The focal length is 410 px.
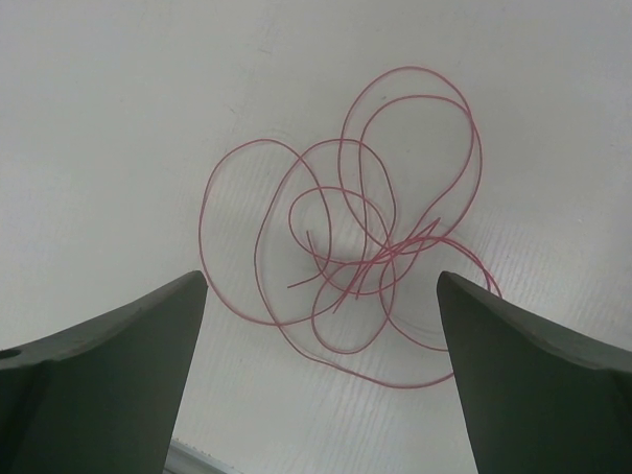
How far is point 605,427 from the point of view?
62 mm

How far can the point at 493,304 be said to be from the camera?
0.360ft

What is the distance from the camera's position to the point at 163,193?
280mm

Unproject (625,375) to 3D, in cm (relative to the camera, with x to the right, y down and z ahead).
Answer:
(4.6, 2.1, 5.9)

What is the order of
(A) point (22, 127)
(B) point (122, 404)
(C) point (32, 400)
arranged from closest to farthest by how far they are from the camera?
(C) point (32, 400) → (B) point (122, 404) → (A) point (22, 127)

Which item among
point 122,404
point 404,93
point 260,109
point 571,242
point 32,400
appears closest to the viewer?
point 32,400

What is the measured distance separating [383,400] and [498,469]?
0.495 feet

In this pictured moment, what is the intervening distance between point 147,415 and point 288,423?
0.173 metres

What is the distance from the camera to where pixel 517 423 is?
0.089m

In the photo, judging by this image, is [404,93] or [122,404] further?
[404,93]

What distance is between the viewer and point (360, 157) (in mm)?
250

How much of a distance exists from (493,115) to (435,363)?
149 millimetres

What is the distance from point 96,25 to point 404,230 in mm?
266

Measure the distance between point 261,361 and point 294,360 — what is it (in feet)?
0.071

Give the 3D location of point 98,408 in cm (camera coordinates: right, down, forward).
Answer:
(-4.4, 3.4, 8.1)

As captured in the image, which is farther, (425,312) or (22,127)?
(22,127)

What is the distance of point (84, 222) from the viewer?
29.5 centimetres

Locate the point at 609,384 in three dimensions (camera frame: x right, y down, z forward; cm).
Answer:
(4.5, 2.2, 6.0)

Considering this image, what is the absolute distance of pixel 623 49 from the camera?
221 millimetres

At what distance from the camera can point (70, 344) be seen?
0.273 ft

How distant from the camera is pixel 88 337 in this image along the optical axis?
0.087 metres

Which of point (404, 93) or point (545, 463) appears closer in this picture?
point (545, 463)

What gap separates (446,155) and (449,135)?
0.039 ft
